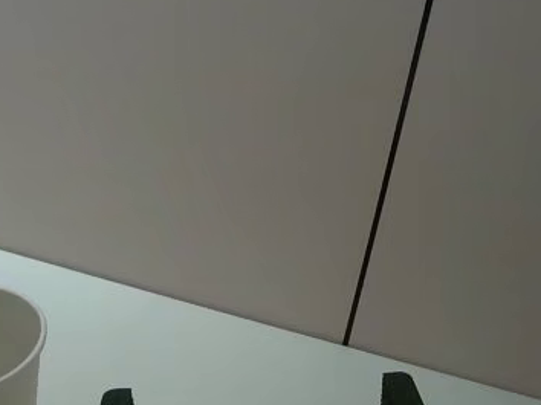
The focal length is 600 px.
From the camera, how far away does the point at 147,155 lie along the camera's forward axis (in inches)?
21.89

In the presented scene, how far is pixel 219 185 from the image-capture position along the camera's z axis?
0.55 metres

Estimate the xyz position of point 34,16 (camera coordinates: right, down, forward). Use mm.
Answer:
(-209, -165, 526)

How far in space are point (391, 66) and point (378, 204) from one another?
0.393ft

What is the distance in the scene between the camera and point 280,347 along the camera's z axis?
1.813ft

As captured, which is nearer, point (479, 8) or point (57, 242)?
point (479, 8)

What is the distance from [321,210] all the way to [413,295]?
117mm

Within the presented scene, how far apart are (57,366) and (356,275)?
27.6cm

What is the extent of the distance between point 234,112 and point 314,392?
0.25 m

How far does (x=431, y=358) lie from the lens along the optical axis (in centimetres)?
57.7

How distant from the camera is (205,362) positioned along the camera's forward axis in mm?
522

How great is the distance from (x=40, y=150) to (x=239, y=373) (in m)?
0.29

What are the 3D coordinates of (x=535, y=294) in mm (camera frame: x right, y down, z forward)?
(232, 81, 531)

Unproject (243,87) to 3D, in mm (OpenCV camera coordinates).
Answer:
(-23, -97, 513)

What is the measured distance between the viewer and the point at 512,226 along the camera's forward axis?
51.2 centimetres

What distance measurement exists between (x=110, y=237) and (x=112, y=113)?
12.9cm

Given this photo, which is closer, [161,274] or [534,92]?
[534,92]

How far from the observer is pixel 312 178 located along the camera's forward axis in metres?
0.53

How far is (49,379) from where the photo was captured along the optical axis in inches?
18.80

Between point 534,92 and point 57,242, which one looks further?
point 57,242

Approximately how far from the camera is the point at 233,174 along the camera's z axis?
0.55 m
